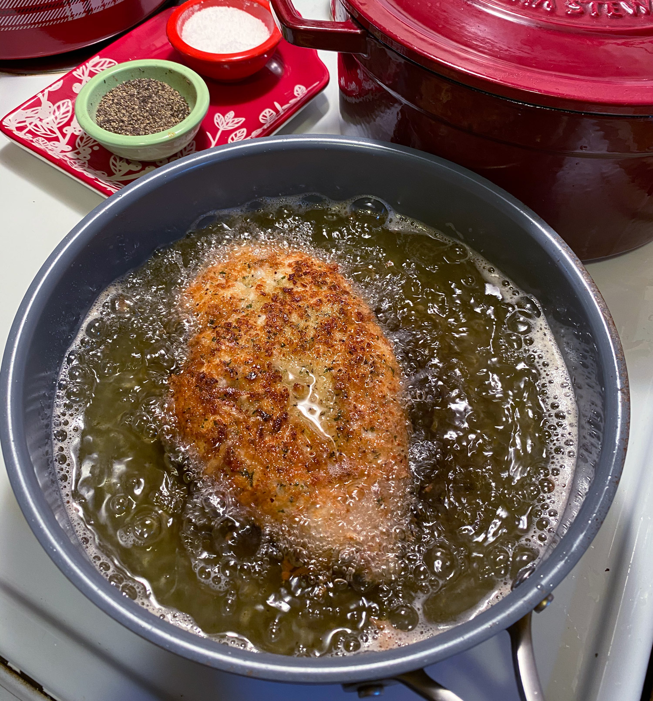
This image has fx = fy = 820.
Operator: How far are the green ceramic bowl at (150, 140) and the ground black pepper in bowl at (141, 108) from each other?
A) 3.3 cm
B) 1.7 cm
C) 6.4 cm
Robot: A)
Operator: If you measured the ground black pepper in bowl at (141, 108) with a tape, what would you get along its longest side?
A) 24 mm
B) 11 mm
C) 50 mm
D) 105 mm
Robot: C)
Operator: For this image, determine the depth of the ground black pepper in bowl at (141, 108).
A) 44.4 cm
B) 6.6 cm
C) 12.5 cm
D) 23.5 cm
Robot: A)
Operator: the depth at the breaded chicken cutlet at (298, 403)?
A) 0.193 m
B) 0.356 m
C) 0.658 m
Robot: B)
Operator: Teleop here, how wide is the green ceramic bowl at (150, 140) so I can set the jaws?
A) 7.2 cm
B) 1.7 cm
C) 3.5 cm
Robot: A)
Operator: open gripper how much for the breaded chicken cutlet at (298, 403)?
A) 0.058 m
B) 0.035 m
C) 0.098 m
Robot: C)
